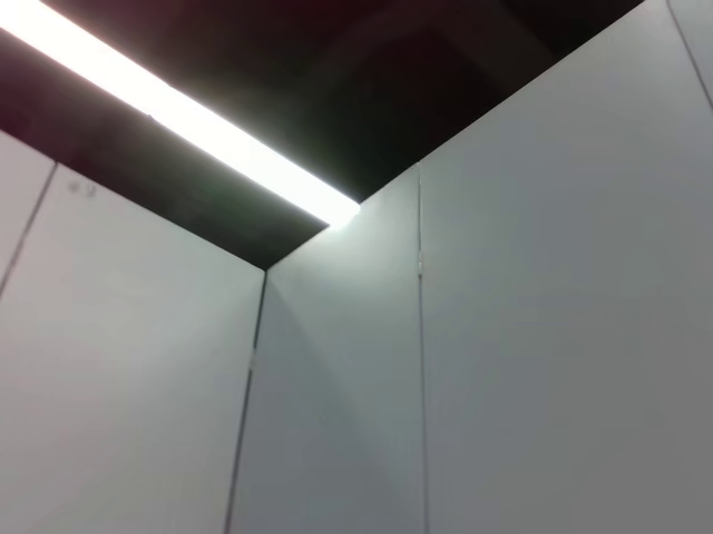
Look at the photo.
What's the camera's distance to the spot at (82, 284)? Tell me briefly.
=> Roughly 100.1 cm.
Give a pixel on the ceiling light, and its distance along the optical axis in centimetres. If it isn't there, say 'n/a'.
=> (179, 117), 113.4 cm
